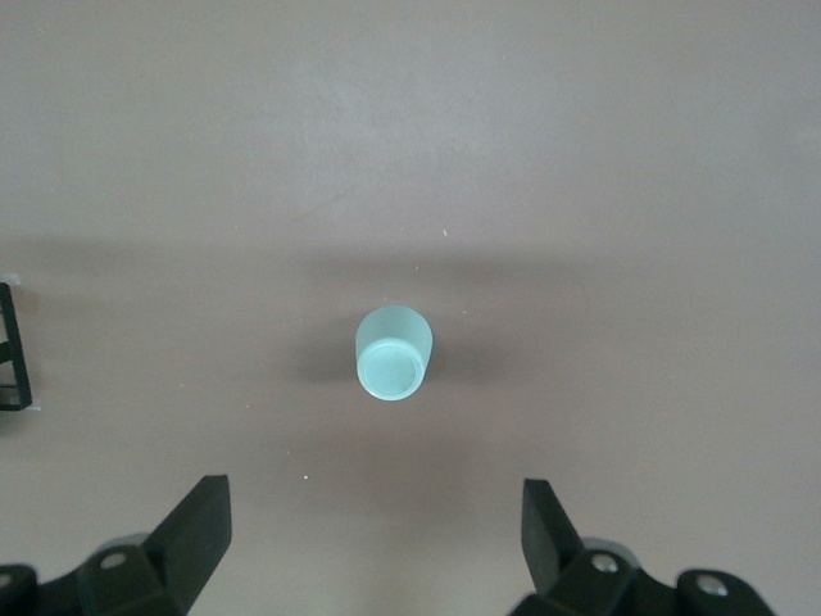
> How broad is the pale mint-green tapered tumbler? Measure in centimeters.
6.6
